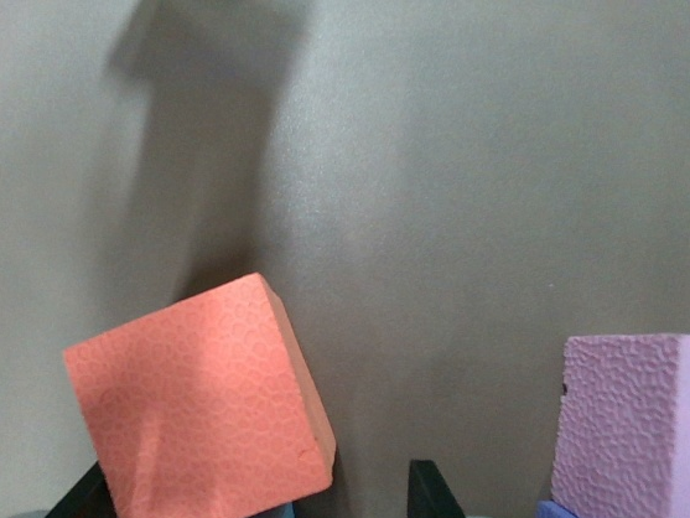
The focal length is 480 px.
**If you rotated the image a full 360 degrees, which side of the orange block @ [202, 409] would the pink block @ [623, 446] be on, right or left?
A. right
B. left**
A

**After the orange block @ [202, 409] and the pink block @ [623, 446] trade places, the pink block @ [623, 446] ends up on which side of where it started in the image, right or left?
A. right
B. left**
B

